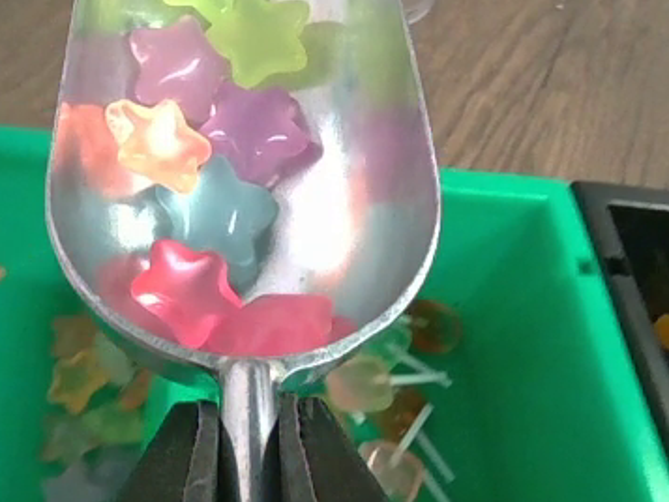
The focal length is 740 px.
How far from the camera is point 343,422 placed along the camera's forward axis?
26.8cm

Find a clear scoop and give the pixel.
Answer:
(403, 163)

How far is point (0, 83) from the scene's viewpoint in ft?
1.047

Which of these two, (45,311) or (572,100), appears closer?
(45,311)

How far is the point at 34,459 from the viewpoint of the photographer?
0.235 m

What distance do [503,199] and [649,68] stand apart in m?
0.251

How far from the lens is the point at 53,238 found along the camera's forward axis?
0.314ft

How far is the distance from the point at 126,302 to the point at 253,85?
0.152 ft

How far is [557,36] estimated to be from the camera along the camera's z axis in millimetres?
442

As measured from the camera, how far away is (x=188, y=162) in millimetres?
112

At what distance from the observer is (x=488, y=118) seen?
1.270 feet

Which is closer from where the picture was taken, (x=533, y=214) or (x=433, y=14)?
(x=533, y=214)

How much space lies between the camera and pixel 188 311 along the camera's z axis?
9.9 centimetres

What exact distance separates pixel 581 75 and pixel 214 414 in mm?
390

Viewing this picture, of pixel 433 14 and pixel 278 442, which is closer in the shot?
pixel 278 442

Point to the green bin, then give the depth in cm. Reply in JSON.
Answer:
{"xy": [521, 351], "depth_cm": 26.3}

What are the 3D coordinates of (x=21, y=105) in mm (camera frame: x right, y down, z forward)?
(-142, -66, 315)

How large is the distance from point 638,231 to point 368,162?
0.188 meters

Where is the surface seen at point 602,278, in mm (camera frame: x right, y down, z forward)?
(83, 8, 243)
